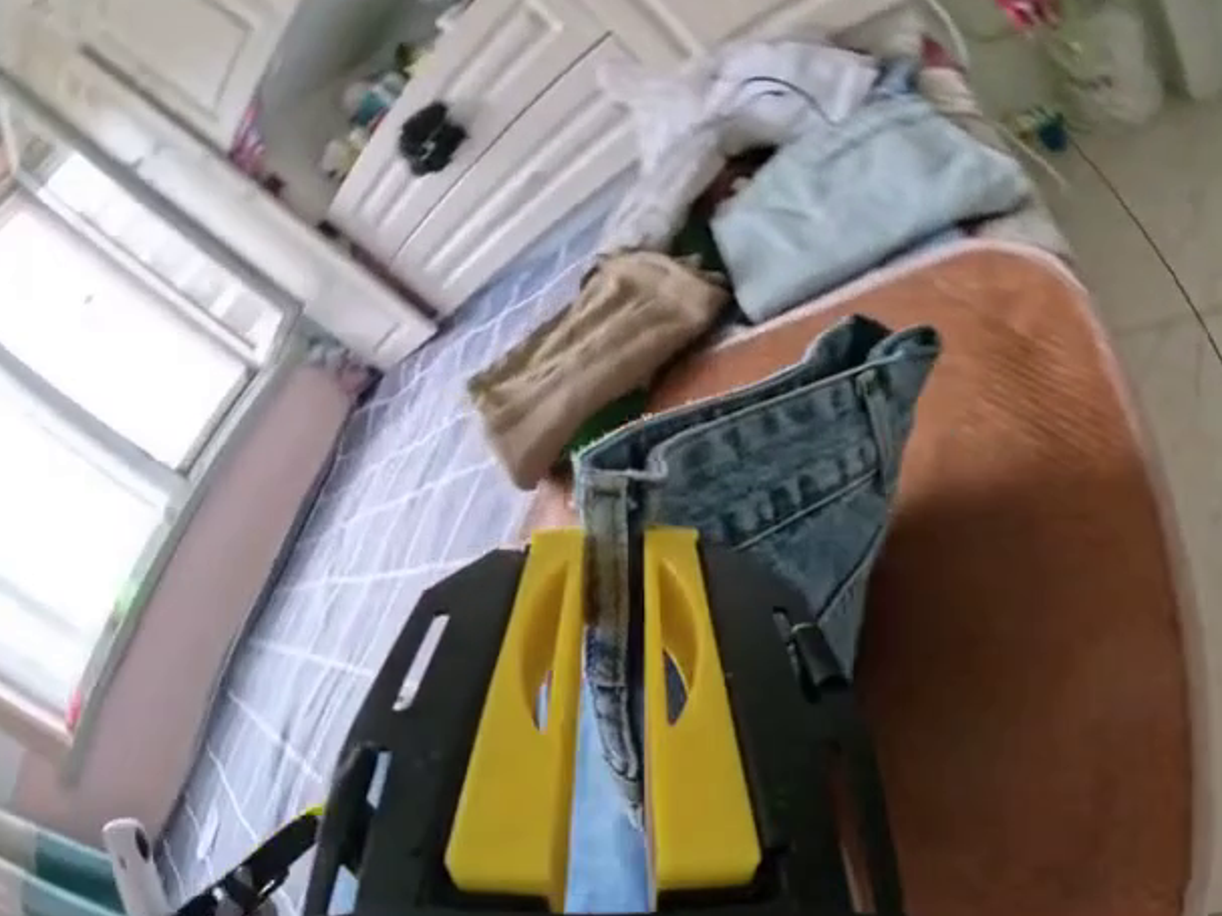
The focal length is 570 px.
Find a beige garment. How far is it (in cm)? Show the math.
Location: (631, 315)
Edge pixels: (492, 442), (688, 263)
Size in the image = sqrt((688 - 492)^2 + (442 - 263)^2) = 265 px
Physical size ≈ 36.2 cm
Distance from the camera = focal length * physical size / size in the image = 570 * 36.2 / 265 = 77.9 cm
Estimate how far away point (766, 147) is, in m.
0.82
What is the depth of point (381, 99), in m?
1.28
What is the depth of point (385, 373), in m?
2.14
